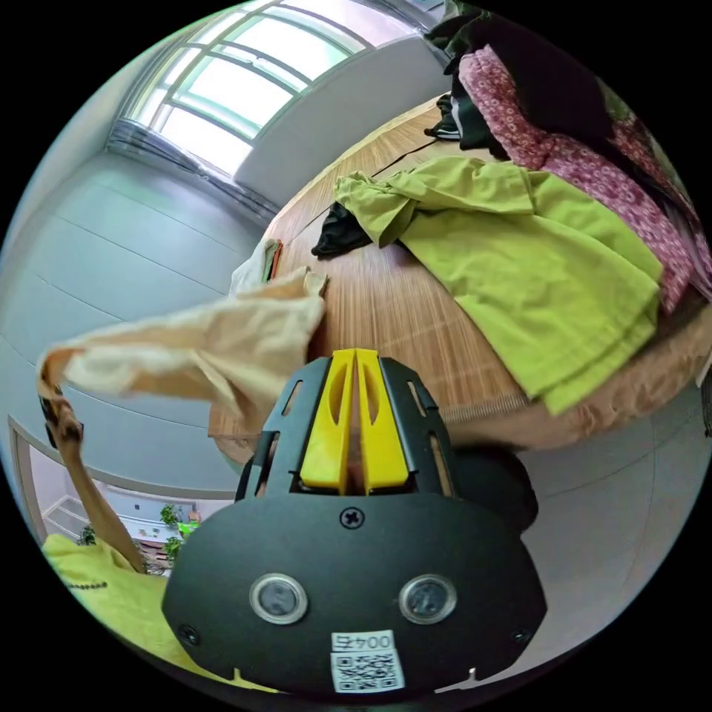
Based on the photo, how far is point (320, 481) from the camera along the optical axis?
6.0 cm

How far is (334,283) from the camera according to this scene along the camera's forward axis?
0.424 metres

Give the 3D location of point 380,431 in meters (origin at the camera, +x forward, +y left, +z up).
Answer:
(0.075, -0.009, -0.026)

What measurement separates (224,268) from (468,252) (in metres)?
1.889

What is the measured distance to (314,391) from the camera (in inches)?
3.55

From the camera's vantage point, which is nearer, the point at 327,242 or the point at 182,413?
the point at 327,242

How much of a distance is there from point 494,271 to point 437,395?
158 mm

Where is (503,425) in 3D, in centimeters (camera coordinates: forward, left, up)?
(17.4, -14.9, -6.4)

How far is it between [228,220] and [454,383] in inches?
92.07

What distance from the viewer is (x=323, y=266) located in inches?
18.87

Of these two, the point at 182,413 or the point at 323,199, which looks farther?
the point at 182,413

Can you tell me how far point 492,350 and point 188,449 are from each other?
1.542 metres

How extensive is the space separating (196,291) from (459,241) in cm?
172.0

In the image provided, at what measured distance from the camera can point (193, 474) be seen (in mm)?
959

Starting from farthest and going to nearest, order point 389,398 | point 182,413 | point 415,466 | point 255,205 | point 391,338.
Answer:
point 255,205 → point 182,413 → point 391,338 → point 389,398 → point 415,466

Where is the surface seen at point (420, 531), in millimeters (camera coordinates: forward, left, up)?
(41, -16, -43)

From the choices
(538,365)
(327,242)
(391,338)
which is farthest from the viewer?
(327,242)

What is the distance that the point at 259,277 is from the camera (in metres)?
0.702

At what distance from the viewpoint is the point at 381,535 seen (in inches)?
1.60

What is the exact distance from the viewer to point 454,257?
24.4 centimetres

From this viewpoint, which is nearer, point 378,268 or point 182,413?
point 378,268

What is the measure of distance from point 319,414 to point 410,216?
0.330 m

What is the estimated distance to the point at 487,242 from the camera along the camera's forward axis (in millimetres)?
208
